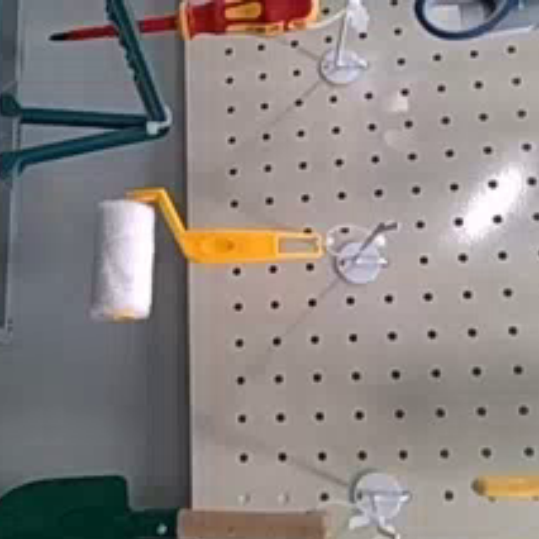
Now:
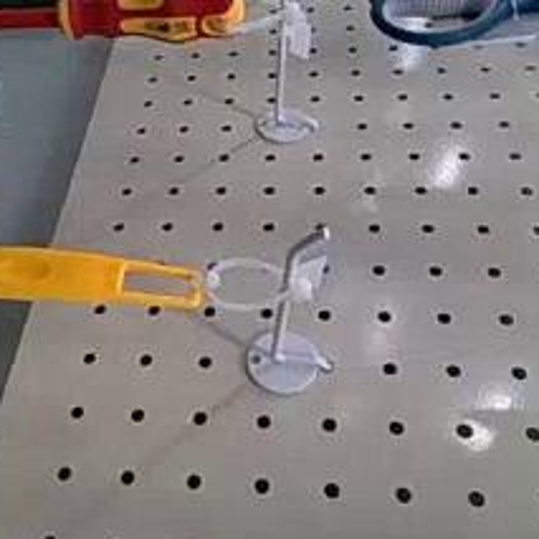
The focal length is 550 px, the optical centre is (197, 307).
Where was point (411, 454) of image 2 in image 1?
[436, 311]
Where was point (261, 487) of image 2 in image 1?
[353, 338]
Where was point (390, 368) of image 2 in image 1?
[424, 259]
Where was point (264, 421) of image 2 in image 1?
[350, 300]
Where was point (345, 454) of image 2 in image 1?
[399, 315]
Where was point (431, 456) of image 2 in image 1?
[447, 311]
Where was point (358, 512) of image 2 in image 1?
[407, 346]
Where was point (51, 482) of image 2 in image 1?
[233, 348]
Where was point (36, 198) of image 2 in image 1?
hidden
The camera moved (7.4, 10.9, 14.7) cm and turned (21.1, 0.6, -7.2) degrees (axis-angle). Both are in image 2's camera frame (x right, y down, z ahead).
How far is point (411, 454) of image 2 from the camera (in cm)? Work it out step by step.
Same point in image 1: (436, 311)
Lens distortion: small
Without the rotation = (436, 311) rotated by (-21.1, -0.6, 7.2) degrees = (433, 556)
Disparity in y = 556 - 454 = 102 px
Pixels from centre = 556 - 307 = 249 px
Depth = (focal length * move down - pixels from centre * move ahead) / disparity = (550 * 10.9 - 249 * 14.7) / 102 = (5995 - 3660.3) / 102 = 2334.7 / 102 = 22.9 cm
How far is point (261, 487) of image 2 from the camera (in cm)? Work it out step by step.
Same point in image 1: (353, 338)
Lens distortion: small
Without the rotation = (353, 338) rotated by (-21.1, -0.6, 7.2) degrees = (343, 577)
Disparity in y = 577 - 487 = 90 px
Pixels from centre = 577 - 307 = 270 px
Depth = (focal length * move down - pixels from centre * move ahead) / disparity = (550 * 10.9 - 270 * 14.7) / 90 = (5995 - 3969) / 90 = 2026 / 90 = 22.5 cm
